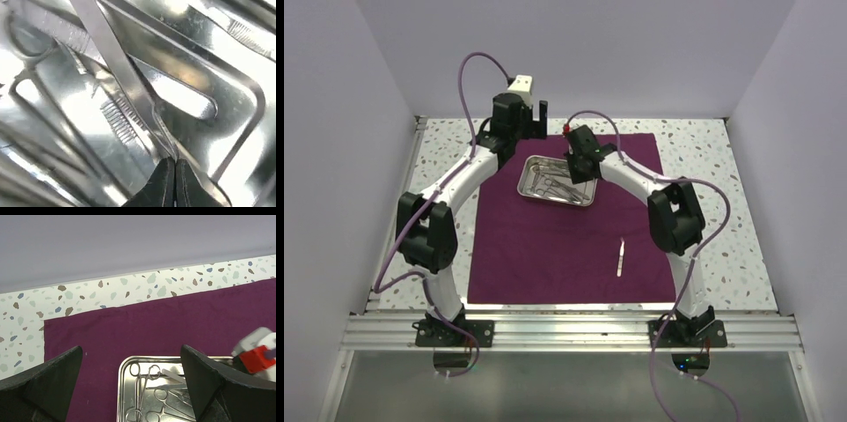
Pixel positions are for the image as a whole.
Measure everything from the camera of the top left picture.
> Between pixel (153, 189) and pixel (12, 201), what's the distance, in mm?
Close to 137 millimeters.
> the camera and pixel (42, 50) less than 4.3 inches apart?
No
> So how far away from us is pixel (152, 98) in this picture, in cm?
Approximately 18.2 centimeters.
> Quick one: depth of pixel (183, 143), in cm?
Maybe 18.6 centimeters.
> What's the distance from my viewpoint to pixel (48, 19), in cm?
Looks like 18.5 centimeters.
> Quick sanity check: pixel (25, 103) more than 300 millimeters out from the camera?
No
